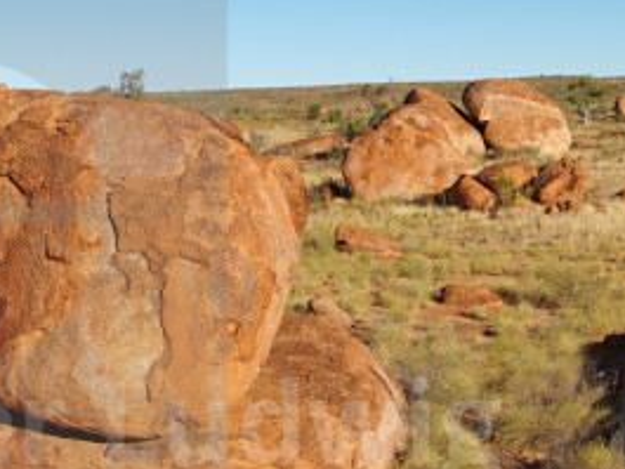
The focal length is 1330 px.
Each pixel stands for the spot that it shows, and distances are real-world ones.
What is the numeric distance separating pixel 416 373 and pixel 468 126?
2175cm

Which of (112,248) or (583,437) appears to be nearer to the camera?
(112,248)

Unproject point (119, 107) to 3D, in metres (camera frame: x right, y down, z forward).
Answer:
(-0.90, -0.60, 6.32)

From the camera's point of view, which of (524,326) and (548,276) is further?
(548,276)

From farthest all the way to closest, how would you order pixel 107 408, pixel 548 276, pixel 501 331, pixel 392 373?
pixel 548 276, pixel 501 331, pixel 392 373, pixel 107 408

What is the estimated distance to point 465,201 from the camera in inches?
830

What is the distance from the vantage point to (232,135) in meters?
6.67

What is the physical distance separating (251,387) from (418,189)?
1619 centimetres

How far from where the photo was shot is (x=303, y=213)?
7.12 m

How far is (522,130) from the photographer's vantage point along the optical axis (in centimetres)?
3051

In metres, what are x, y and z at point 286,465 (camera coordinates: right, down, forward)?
(-0.14, 1.08, 6.48)

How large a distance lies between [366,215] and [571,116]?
103 ft

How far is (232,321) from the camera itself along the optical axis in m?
6.04

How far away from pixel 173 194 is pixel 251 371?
2.92ft

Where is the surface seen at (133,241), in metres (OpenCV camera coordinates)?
(-0.78, 0.03, 5.92)

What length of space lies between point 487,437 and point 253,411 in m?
1.71

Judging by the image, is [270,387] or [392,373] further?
[392,373]

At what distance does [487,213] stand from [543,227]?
182 centimetres

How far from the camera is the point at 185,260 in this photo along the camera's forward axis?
5.96m

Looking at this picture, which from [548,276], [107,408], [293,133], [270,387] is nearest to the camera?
[107,408]

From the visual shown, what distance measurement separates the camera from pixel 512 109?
3084cm

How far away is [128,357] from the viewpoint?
19.1 ft

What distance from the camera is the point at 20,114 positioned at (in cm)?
639
